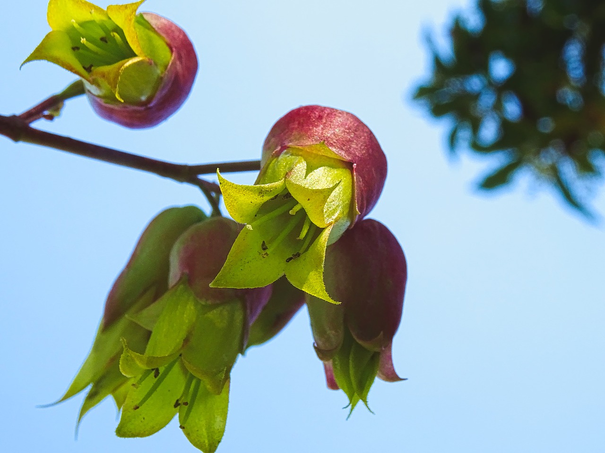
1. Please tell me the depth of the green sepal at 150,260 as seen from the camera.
Maybe 13 cm.
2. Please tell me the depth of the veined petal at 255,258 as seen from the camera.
Maybe 11 cm.
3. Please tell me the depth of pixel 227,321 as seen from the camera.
Maybe 12 cm.
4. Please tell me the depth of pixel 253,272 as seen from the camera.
Maybe 11 cm.
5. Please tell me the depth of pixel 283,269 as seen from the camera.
Maybe 11 cm.
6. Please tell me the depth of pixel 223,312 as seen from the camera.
Maybe 12 cm.
